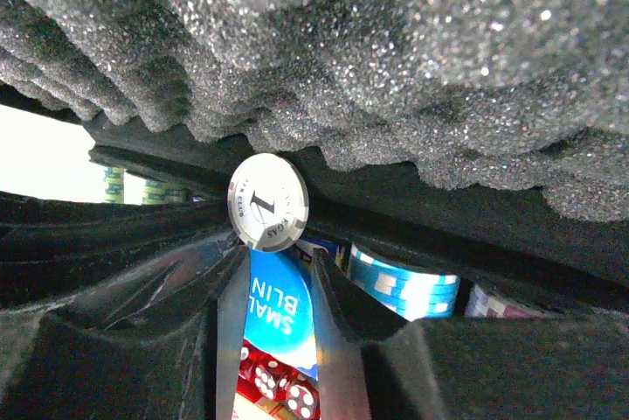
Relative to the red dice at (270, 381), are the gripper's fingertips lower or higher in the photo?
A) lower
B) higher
B)
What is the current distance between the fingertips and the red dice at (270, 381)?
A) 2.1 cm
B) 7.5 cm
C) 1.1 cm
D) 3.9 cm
B)
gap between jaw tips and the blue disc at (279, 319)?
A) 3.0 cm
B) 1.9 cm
A)
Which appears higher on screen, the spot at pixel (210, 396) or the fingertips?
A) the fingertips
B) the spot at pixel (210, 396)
A)
